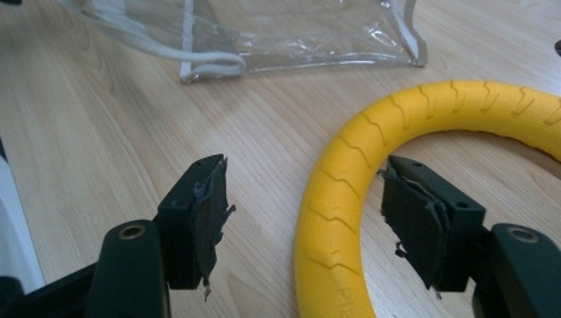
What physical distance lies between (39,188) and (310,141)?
0.721 ft

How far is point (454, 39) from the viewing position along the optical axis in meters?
0.313

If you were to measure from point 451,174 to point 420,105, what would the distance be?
0.063 meters

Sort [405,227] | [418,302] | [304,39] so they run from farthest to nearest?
1. [304,39]
2. [418,302]
3. [405,227]

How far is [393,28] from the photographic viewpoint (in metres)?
0.313

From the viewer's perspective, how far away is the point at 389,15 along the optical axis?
32.4cm

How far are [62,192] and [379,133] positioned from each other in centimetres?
24.3

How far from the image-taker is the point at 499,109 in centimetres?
21.8

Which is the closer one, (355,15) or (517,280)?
(517,280)

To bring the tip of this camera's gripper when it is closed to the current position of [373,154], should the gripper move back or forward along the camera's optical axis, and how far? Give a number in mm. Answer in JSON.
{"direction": "forward", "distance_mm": 81}

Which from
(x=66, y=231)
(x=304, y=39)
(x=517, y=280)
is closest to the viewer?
(x=517, y=280)

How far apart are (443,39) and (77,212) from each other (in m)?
0.387

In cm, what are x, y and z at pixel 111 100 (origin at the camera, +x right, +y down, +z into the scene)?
(-15.9, -5.7, 27.1)

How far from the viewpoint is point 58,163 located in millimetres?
236

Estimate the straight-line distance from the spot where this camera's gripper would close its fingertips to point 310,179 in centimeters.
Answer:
8.0

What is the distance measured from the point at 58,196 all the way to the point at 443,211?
0.260 metres

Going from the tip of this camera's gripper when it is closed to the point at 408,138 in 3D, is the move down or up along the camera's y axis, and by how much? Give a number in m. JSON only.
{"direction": "up", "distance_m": 0.024}

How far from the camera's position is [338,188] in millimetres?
177

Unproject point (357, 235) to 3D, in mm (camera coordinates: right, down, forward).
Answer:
(47, 45, 170)

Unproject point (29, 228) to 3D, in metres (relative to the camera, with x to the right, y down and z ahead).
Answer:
(-0.182, 0.050, 0.208)

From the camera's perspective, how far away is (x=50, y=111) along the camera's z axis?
265mm

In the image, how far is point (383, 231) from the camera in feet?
0.675

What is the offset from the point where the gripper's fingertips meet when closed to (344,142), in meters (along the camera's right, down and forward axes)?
(0.035, -0.020, 0.082)

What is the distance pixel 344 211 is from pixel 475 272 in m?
0.102

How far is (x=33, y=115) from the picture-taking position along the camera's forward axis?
26.3 centimetres

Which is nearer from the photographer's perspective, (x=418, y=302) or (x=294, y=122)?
(x=418, y=302)

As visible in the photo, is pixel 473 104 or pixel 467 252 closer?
pixel 467 252
